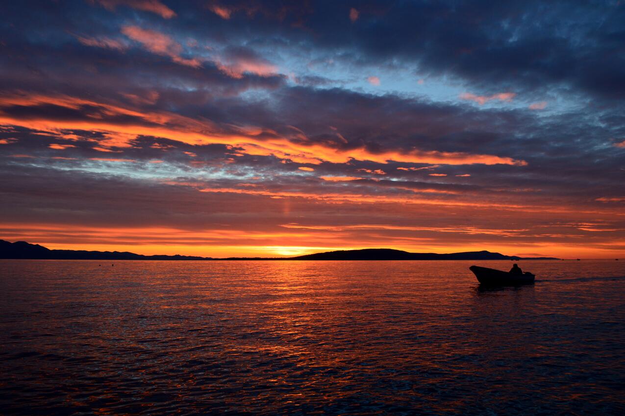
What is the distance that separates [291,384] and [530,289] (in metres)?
71.5

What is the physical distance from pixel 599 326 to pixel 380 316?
19461 mm

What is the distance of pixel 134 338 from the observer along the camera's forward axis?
28859 millimetres

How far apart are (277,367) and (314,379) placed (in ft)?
9.78

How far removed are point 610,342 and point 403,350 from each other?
15789 mm

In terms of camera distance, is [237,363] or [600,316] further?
[600,316]

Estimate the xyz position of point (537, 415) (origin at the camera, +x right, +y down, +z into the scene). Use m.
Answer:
(8.67, 8.01, 14.62)

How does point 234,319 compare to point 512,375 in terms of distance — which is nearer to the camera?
point 512,375

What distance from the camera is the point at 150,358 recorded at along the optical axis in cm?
2308

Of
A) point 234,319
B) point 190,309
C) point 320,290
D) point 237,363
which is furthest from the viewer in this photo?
point 320,290

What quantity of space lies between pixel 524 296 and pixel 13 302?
74.9 metres

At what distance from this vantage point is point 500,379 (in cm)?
1914

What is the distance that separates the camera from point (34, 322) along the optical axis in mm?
34719

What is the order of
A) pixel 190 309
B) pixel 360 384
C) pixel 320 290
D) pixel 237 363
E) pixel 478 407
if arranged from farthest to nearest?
pixel 320 290 → pixel 190 309 → pixel 237 363 → pixel 360 384 → pixel 478 407

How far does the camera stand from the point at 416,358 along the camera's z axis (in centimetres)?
2289

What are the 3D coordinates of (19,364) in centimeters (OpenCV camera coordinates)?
(-1661, 889, 2150)

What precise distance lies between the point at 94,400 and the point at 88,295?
52.5 m

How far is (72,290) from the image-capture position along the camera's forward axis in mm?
69812

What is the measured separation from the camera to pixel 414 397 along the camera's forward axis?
16562mm

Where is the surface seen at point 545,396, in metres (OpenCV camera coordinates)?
(10.26, 8.30, 16.69)

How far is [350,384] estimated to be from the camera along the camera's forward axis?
719 inches

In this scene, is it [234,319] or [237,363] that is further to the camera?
[234,319]

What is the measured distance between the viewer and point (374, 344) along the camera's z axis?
26.7 meters
